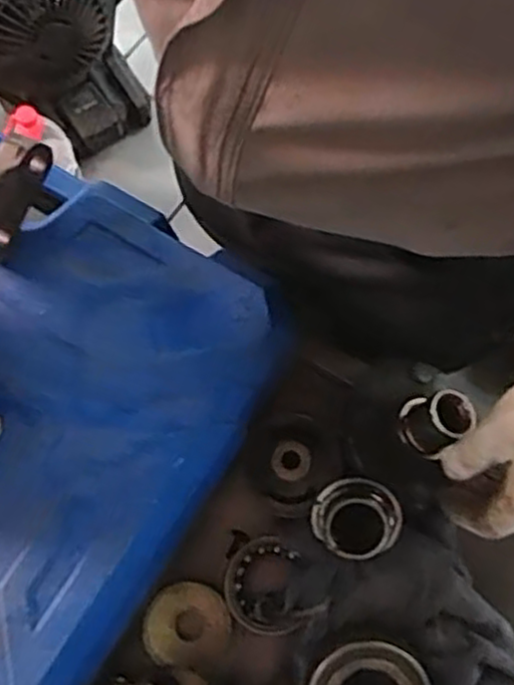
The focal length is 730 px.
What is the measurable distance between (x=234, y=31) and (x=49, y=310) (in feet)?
0.886

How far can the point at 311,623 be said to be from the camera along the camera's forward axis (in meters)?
0.518

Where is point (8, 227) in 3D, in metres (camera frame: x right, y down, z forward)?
(-0.163, -0.076, 0.488)

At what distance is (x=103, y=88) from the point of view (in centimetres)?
145.6

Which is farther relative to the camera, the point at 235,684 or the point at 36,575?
the point at 235,684

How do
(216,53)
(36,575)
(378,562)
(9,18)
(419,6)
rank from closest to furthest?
(419,6), (216,53), (36,575), (378,562), (9,18)

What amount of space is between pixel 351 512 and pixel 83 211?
0.279m

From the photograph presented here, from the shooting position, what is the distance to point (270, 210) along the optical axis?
0.369 m

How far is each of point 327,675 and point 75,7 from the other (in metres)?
1.147

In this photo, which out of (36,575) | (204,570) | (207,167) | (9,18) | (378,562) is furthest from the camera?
(9,18)

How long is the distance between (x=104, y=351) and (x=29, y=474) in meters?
0.089

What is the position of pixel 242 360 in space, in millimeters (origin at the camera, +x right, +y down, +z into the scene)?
(-9, 12, 478)

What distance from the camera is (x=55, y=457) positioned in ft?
1.525

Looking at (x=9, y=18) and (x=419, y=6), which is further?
(x=9, y=18)

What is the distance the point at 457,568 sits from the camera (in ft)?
1.726

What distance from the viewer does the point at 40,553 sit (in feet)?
1.475

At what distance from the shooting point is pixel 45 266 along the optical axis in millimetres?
502

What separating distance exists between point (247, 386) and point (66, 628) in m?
0.179

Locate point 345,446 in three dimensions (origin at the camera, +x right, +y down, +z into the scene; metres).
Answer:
(0.065, 0.076, 0.535)

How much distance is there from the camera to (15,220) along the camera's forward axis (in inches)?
19.37

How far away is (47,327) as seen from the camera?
490 millimetres

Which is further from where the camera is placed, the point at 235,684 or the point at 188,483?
the point at 235,684

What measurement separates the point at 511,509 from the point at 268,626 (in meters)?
0.199
